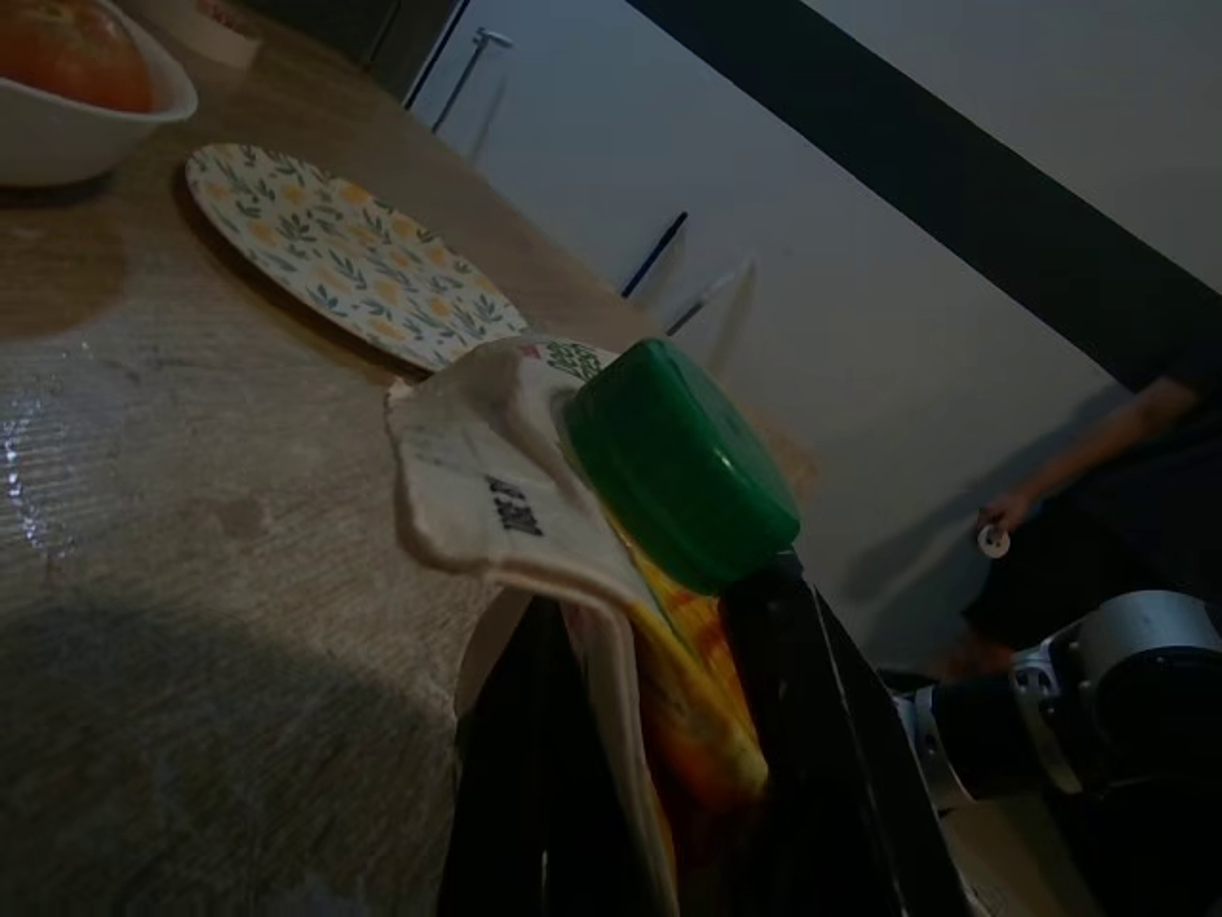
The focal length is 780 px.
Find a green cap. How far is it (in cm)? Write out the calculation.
Position in the image: (669, 453)
Opposite edges: (606, 369), (754, 570)
Size in pixels = sqrt((754 - 606)^2 + (570 - 369)^2) = 250 px
Actual size: about 2.5 cm
Distance from the camera = focal length * actual size / size in pixels = 780 * 2.5 / 250 = 7.8 cm
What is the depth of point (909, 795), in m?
0.062
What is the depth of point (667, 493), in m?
0.074
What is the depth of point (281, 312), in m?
0.291
